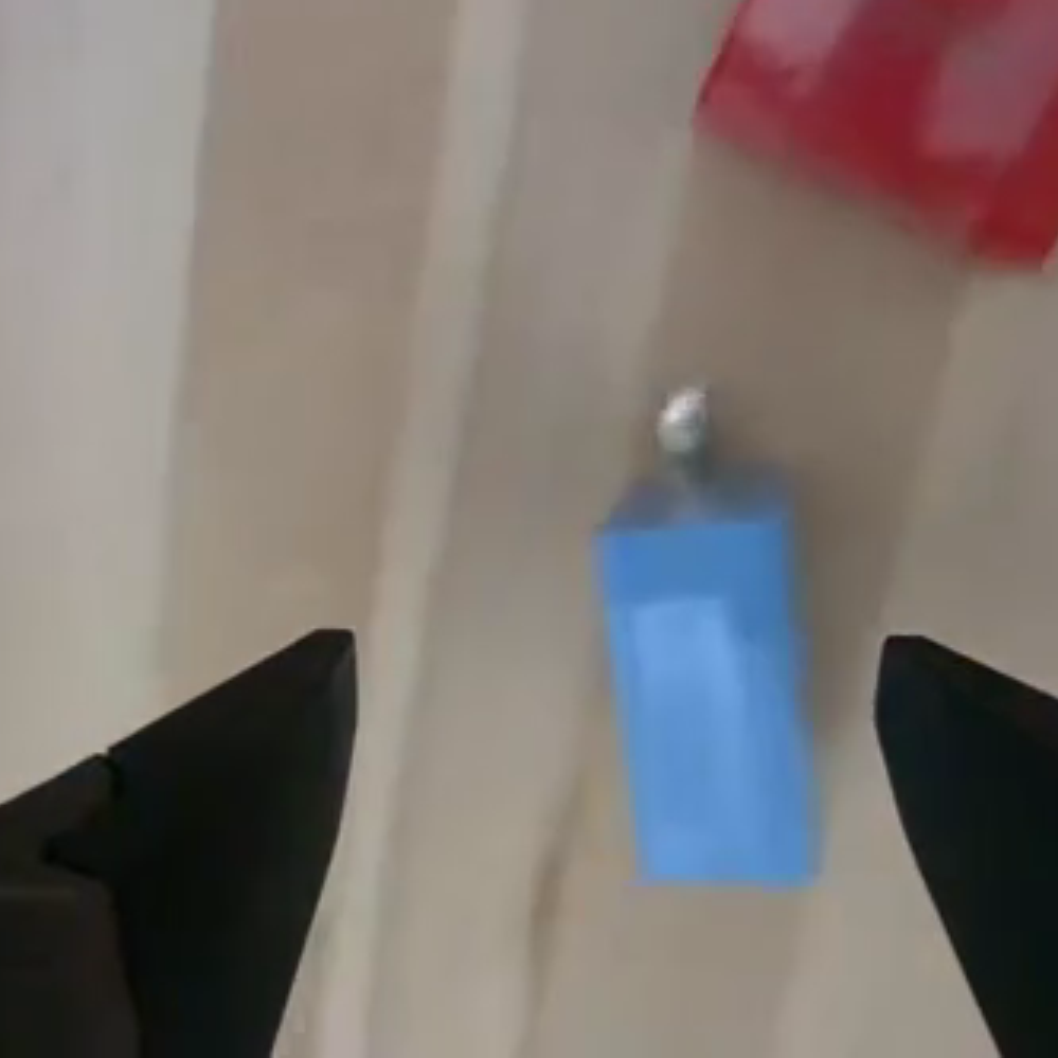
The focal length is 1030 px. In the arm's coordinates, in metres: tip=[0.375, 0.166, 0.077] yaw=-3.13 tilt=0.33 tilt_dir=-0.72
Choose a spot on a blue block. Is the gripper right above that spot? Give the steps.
Blue block: at (706, 697)
Spot straight below the gripper: (660, 589)
Gap right in the picture: about 0.007 m
Gap up in the picture: about -0.016 m
Picture right, in the arm's axes = (cos(yaw), sin(yaw)) = (cos(-3.13), sin(-3.13)) = (-1.000, -0.012)
Picture up, in the arm's axes = (-sin(yaw), cos(yaw)) = (0.012, -1.000)
Move = gap right * picture right + gap up * picture up = 0.007 * (-1.000, -0.012) + (-0.016) * (0.012, -1.000) = (-0.007, 0.016) m
New position = tip + move = (0.375, 0.166) + (-0.007, 0.016) = (0.368, 0.182) m
Distance to move = sqrt((-0.007)^2 + 0.016^2) = 0.017 m
Lined up (within 0.02 m)? 0.017 < 0.02, so yes
